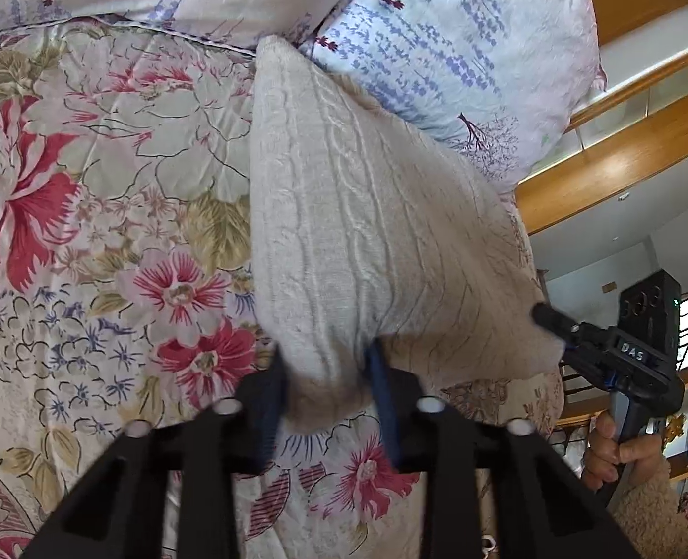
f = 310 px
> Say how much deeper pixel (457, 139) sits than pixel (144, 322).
195 mm.
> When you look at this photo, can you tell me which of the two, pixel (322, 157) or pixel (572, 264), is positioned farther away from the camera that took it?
Pixel (572, 264).
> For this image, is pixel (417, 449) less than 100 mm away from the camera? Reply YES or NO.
YES.
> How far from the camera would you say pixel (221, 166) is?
146 mm.
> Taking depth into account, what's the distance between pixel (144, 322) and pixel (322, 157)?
102 mm.
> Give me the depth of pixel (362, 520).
129 mm.
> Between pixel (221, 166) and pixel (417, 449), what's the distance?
156 mm.
